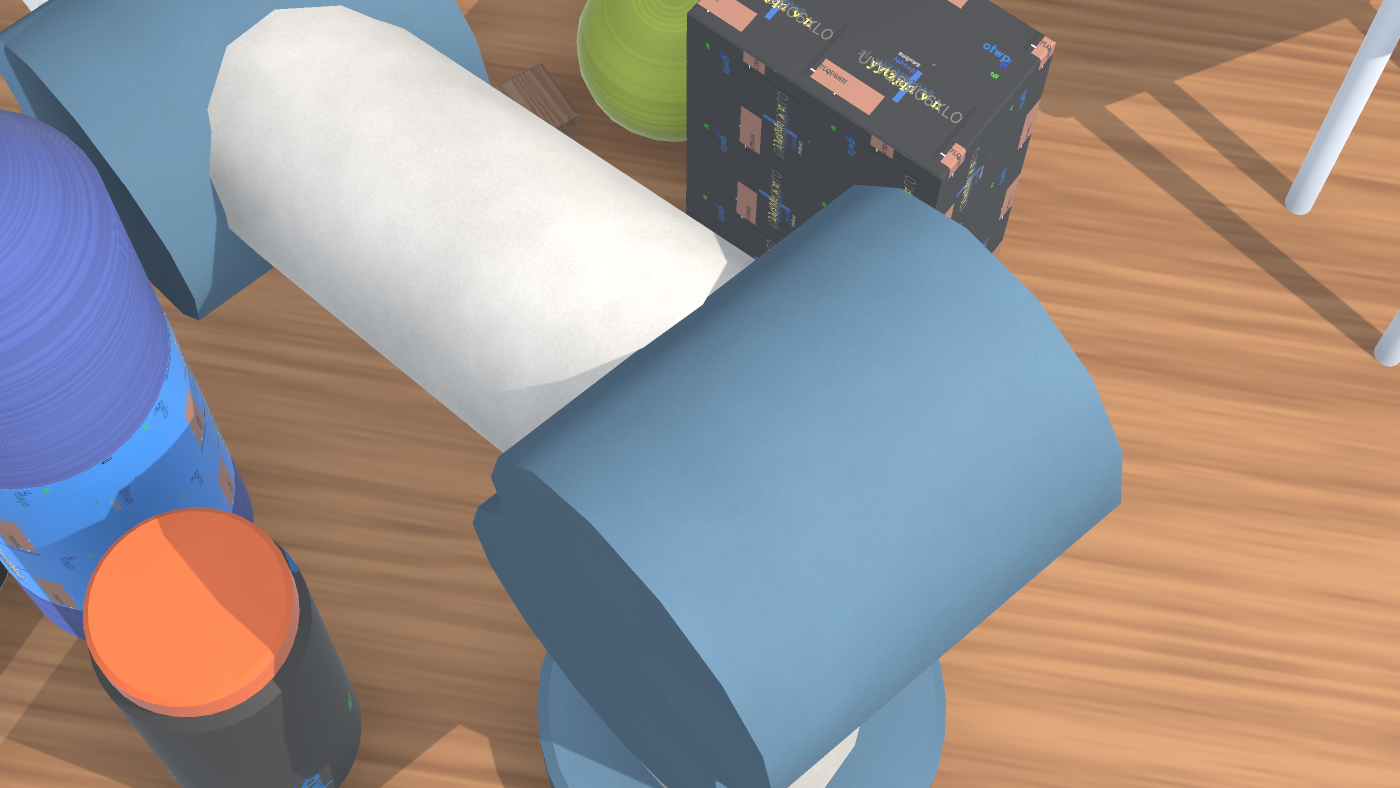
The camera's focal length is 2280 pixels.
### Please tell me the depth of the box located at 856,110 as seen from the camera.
About 74.7cm.

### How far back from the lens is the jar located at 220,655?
68.3cm, roughly.

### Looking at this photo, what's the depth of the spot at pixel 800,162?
79.2cm.

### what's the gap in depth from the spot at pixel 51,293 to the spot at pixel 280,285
I'd say 27.3cm.

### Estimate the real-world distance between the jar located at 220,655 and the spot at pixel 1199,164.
approx 45.4cm

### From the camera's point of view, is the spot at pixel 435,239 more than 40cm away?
Yep

